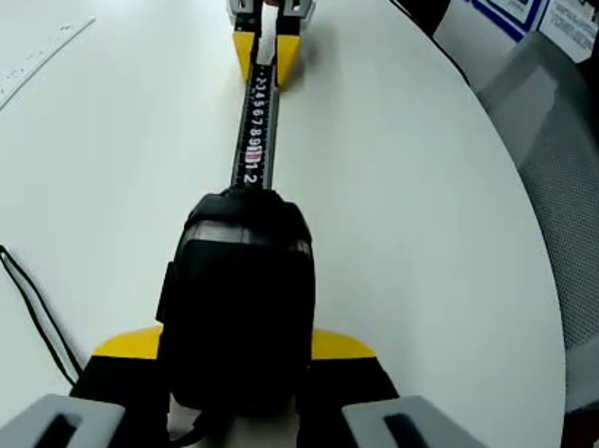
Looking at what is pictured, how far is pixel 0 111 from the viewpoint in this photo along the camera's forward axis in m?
0.179

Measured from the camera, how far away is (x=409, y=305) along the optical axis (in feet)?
0.594

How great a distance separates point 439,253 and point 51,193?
275 millimetres

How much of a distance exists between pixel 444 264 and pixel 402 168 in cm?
8.7

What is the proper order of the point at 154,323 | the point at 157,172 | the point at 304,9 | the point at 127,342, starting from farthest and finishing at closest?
1. the point at 304,9
2. the point at 157,172
3. the point at 154,323
4. the point at 127,342

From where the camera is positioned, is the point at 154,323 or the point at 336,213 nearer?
the point at 154,323

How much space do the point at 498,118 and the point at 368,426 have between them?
45.2 cm

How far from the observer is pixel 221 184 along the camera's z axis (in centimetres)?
19.5

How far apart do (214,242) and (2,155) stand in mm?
239

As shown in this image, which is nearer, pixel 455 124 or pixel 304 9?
pixel 304 9

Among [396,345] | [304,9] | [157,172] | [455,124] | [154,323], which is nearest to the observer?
[154,323]

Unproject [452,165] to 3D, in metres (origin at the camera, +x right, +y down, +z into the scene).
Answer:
(0.148, -0.050, 0.264)

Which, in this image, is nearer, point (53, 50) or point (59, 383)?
point (59, 383)

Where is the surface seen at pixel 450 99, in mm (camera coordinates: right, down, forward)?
(202, -150, 340)

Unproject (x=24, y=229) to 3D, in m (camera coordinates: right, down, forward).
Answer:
(-0.175, 0.010, 0.140)

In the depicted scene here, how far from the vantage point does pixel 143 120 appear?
210mm

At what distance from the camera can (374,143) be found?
0.828 feet

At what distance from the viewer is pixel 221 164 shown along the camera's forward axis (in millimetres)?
204

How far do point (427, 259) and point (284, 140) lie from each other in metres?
0.138

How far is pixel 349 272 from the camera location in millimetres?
184

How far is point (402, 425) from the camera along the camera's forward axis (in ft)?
0.201

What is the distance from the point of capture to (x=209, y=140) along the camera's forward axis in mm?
213

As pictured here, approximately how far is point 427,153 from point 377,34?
0.901 ft
